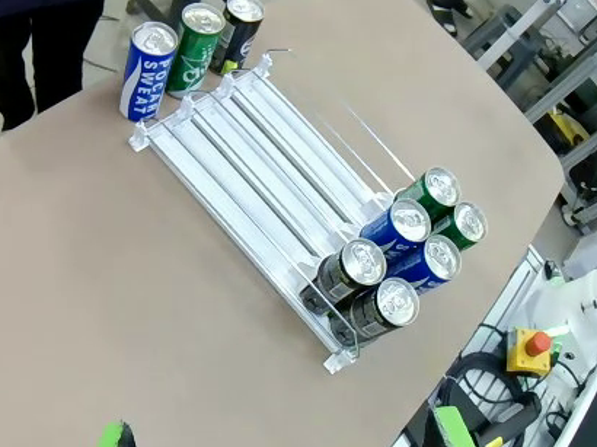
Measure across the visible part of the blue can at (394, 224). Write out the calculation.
Real size ≈ 5.0 cm
Endpoints: (384, 212), (414, 247)
Apparent size = √((414 - 384)² + (247 - 212)²) = 46 px
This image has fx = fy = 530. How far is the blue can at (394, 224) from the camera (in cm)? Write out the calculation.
Distance = focal length × real size / apparent size = 530 × 5.0 / 46 = 57.6 cm
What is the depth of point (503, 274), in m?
0.760
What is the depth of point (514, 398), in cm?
86.4
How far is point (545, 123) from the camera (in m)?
2.176
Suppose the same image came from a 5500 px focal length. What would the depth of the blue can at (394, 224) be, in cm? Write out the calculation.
Distance = focal length × real size / apparent size = 5500 × 5.0 / 46 = 597.8 cm
